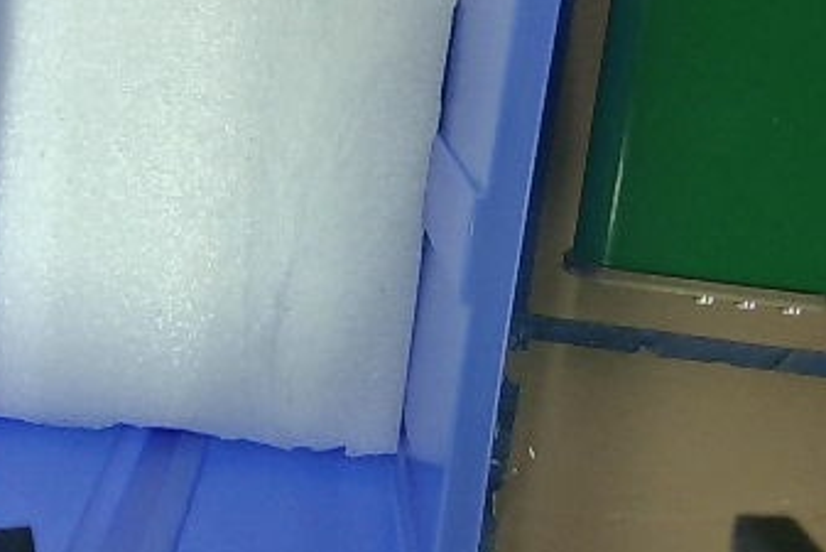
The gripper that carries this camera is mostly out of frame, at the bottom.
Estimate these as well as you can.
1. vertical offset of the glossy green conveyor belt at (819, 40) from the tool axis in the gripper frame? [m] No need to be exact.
Up by 0.07 meters.
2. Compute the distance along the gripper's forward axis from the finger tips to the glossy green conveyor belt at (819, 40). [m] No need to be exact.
0.21 meters.
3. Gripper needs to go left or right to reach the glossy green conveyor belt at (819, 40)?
Right.
